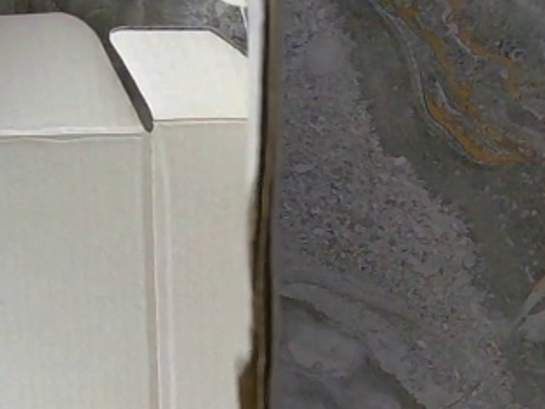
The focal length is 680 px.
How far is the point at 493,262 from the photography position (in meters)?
0.212

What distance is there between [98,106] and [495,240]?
0.435 ft

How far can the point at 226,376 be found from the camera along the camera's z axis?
0.721 feet

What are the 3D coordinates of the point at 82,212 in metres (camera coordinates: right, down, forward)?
(-0.063, 0.003, 0.223)

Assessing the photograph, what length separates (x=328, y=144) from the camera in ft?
0.707

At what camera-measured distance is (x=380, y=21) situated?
21.3 centimetres

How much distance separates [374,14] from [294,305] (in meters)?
0.093

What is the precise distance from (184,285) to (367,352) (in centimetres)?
6.3

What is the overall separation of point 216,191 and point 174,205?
0.047 ft

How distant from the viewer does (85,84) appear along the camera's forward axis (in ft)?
0.727

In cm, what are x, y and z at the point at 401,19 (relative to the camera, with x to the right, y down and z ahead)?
(3.9, -5.5, 21.3)

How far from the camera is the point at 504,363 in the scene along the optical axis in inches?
8.37

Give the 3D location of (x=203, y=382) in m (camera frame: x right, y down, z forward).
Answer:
(-0.023, 0.059, 0.221)

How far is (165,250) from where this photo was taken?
0.221 meters

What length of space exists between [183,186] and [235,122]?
26mm

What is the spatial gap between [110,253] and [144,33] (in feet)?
0.233

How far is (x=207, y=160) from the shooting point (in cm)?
21.9

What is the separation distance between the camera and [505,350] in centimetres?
21.2
